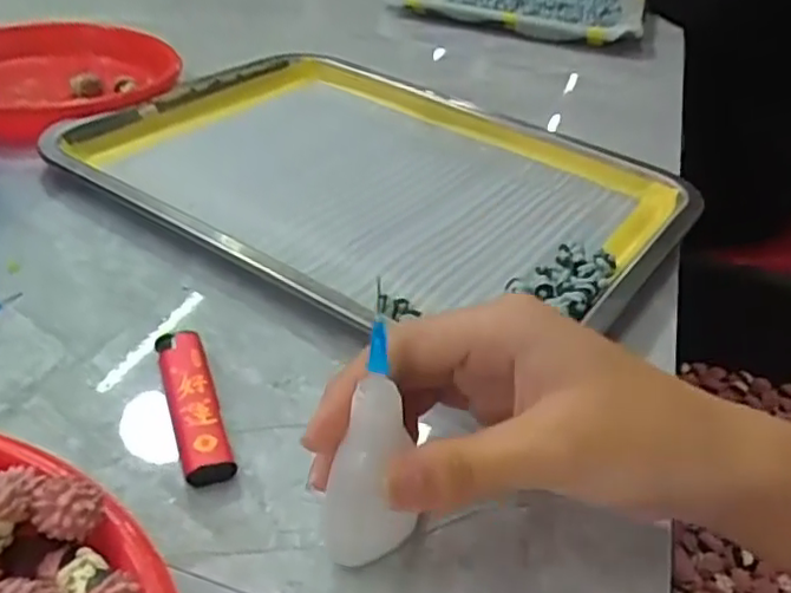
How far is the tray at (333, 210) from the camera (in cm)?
44.1
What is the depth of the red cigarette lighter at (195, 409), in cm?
29.0
